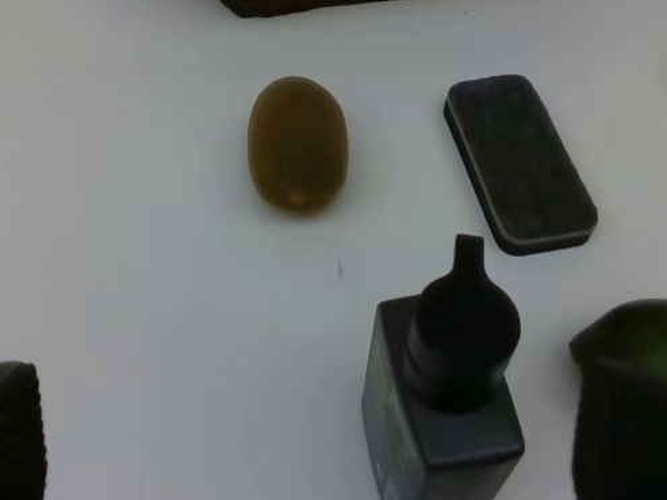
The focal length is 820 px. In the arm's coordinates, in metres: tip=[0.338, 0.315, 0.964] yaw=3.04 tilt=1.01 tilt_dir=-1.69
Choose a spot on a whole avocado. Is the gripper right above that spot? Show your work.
Whole avocado: pixel (646, 338)
Spot straight below the gripper: below the picture
Offset right in the picture ≈ 0.157 m
Offset up in the picture ≈ 0.101 m
Picture right, in the arm's axes = (cos(yaw), sin(yaw)) = (cos(3.04), sin(3.04)) = (-0.995, 0.101)
Picture up, in the arm's axes = (-sin(yaw), cos(yaw)) = (-0.101, -0.995)
Move = offset right × picture right + offset up × picture up = 0.157 × (-0.995, 0.101) + 0.101 × (-0.101, -0.995) = (-0.166, -0.085) m
Target = tip + move = (0.338, 0.315) + (-0.166, -0.085) = (0.172, 0.230) m
Length of the move = √((-0.166)² + (-0.085)²) = 0.186 m
Lined up (within 0.02 m)? 0.186 ≥ 0.02, so no
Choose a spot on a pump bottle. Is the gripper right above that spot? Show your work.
Pump bottle: pixel (449, 392)
Spot straight below the gripper: below the picture
Offset right in the picture ≈ 0.054 m
Offset up in the picture ≈ 0.052 m
Picture right, in the arm's axes = (cos(yaw), sin(yaw)) = (cos(3.04), sin(3.04)) = (-0.995, 0.101)
Picture up, in the arm's axes = (-sin(yaw), cos(yaw)) = (-0.101, -0.995)
Move = offset right × picture right + offset up × picture up = 0.054 × (-0.995, 0.101) + 0.052 × (-0.101, -0.995) = (-0.059, -0.046) m
Target = tip + move = (0.338, 0.315) + (-0.059, -0.046) = (0.279, 0.269) m
Length of the move = √((-0.059)² + (-0.046)²) = 0.075 m
Lined up (within 0.02 m)? 0.075 ≥ 0.02, so no
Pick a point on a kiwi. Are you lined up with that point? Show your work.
Kiwi: pixel (296, 142)
Spot straight below the gripper: below the picture
Offset right in the picture ≈ 0.010 m
Offset up in the picture ≈ 0.216 m
Picture right, in the arm's axes = (cos(yaw), sin(yaw)) = (cos(3.04), sin(3.04)) = (-0.995, 0.101)
Picture up, in the arm's axes = (-sin(yaw), cos(yaw)) = (-0.101, -0.995)
Move = offset right × picture right + offset up × picture up = 0.010 × (-0.995, 0.101) + 0.216 × (-0.101, -0.995) = (-0.032, -0.214) m
Target = tip + move = (0.338, 0.315) + (-0.032, -0.214) = (0.306, 0.101) m
Length of the move = √((-0.032)² + (-0.214)²) = 0.216 m
Lined up (within 0.02 m)? 0.216 ≥ 0.02, so no
